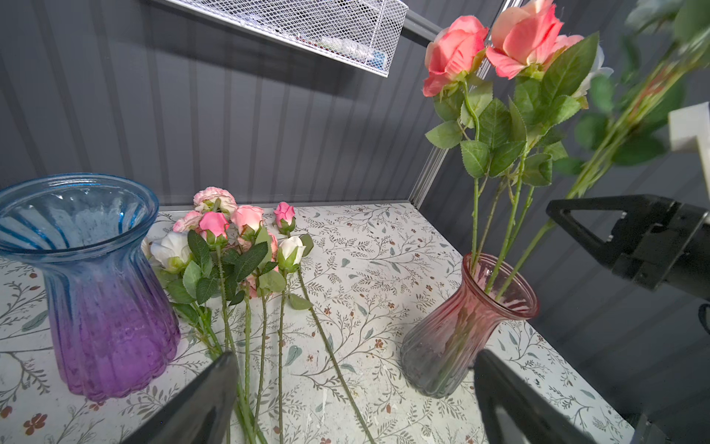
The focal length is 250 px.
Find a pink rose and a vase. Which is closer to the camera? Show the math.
Pink rose: pixel (452, 51), depth ≈ 28.8 cm
Vase: pixel (75, 221), depth ≈ 22.3 cm
Comparison: 22.3 < 28.8
Closer: vase
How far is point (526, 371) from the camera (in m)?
0.493
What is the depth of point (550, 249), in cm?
62.1
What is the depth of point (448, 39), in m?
0.285
